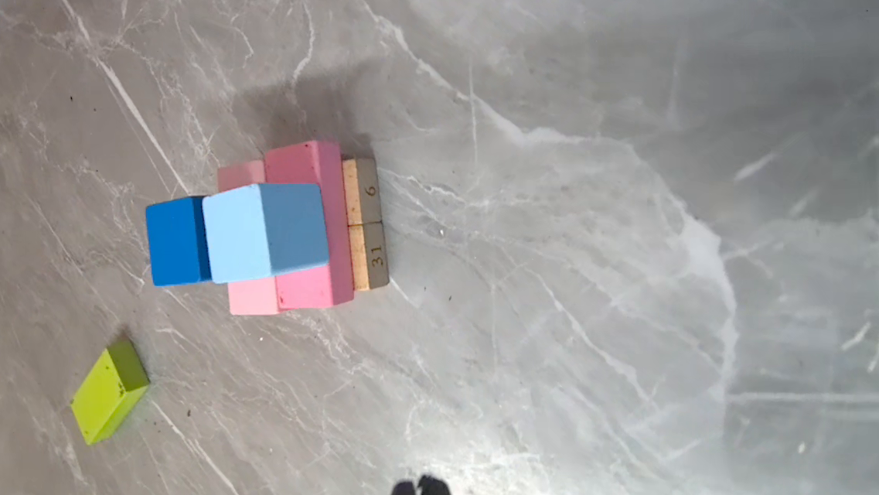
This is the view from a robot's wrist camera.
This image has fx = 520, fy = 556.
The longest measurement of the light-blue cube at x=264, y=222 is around 1.6 inches.
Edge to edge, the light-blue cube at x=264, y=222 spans 1.1 inches.
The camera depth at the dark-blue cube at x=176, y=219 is 7.7 inches.
